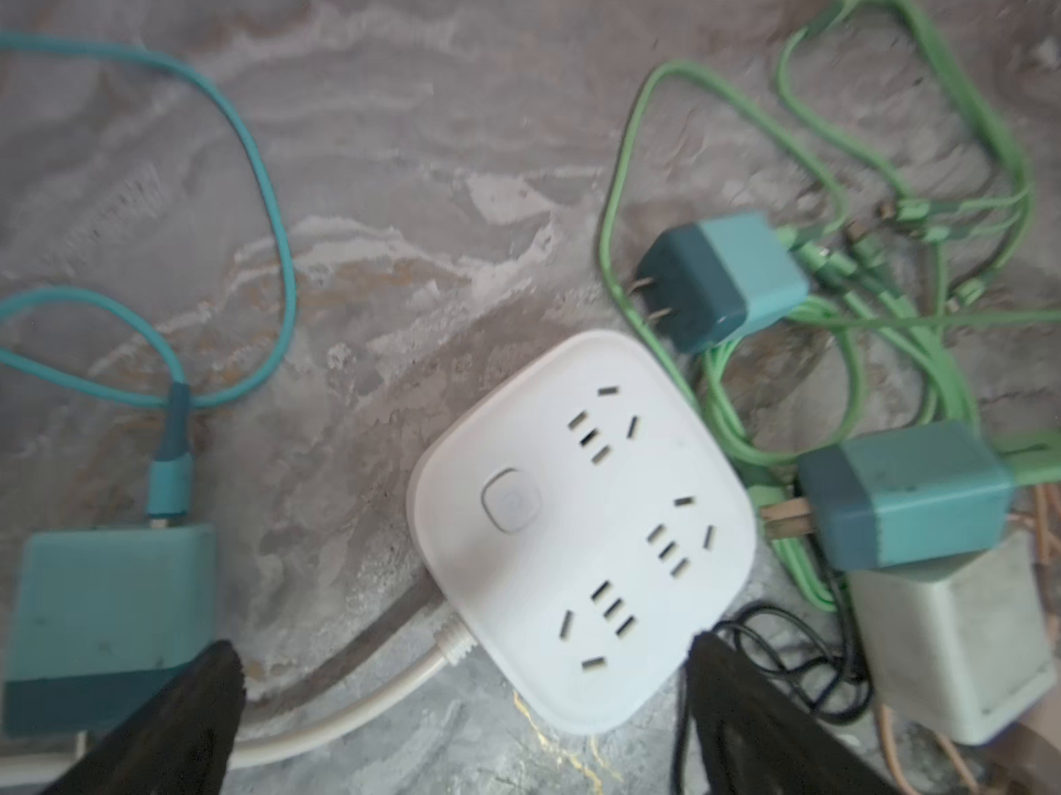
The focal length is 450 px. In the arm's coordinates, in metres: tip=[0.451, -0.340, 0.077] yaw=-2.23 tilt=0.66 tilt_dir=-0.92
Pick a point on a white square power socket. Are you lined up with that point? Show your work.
White square power socket: pixel (580, 513)
Spot straight below the gripper: (422, 591)
Offset right in the picture ~ 0.044 m
Offset up in the picture ~ 0.026 m
Picture right, in the arm's axes = (cos(yaw), sin(yaw)) = (cos(-2.23), sin(-2.23)) = (-0.612, -0.790)
Picture up, in the arm's axes = (-sin(yaw), cos(yaw)) = (0.790, -0.612)
Move = offset right * picture right + offset up * picture up = 0.044 * (-0.612, -0.790) + 0.026 * (0.790, -0.612) = (-0.006, -0.051) m
Target = tip + move = (0.451, -0.340) + (-0.006, -0.051) = (0.445, -0.391) m
Length of the move = sqrt((-0.006)**2 + (-0.051)**2) = 0.051 m
Lined up (within 0.02 m)? 0.051 >= 0.02, so no
